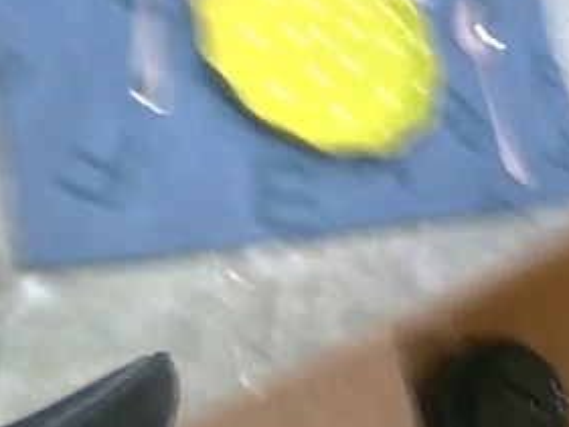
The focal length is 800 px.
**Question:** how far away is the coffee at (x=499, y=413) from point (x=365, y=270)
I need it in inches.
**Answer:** Around 7.1 in, point to point.

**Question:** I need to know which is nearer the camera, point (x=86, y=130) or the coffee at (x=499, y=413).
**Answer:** The nearer one is the coffee at (x=499, y=413).

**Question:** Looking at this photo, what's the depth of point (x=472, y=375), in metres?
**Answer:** It's roughly 0.420 m from the lens.

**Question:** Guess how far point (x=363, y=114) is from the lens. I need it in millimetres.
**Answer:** Looks like 614 mm.

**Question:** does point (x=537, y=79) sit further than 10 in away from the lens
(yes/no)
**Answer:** yes

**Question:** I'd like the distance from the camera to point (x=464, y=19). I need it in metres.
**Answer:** About 0.700 m from the camera.

